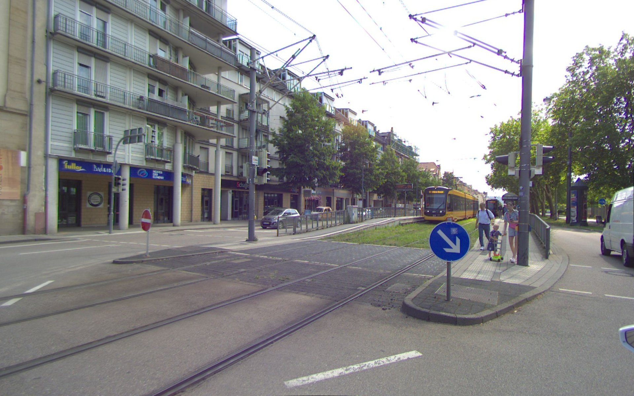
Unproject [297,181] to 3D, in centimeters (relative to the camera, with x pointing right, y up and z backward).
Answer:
(-224, 183, -3316)

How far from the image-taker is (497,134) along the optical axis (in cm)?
5604

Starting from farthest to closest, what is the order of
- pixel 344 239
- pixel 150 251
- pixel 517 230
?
pixel 344 239 → pixel 150 251 → pixel 517 230

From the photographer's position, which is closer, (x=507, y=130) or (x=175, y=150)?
(x=175, y=150)

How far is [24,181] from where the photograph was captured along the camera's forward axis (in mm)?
15577

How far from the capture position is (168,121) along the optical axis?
22.1m

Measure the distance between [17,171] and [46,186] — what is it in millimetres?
1379

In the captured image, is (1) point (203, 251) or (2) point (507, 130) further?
(2) point (507, 130)

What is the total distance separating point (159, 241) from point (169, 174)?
36.0 feet

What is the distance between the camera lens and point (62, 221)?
20790mm

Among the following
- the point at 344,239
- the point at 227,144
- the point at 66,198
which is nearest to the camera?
the point at 344,239

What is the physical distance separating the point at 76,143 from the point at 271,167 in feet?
63.5

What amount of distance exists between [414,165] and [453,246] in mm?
72105

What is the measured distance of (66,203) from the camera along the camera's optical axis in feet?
68.9

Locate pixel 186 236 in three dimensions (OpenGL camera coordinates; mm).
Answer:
(-6854, -1770, -16788)

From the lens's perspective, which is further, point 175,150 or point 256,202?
point 256,202

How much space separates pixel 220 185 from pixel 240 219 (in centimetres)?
383

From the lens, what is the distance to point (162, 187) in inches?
1057

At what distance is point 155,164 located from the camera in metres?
21.9

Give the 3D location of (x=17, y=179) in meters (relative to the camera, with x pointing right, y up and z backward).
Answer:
(-14.24, 0.94, -15.31)

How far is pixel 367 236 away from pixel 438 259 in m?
10.9

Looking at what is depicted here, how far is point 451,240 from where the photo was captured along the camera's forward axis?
4.93 meters

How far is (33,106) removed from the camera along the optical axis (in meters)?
15.8
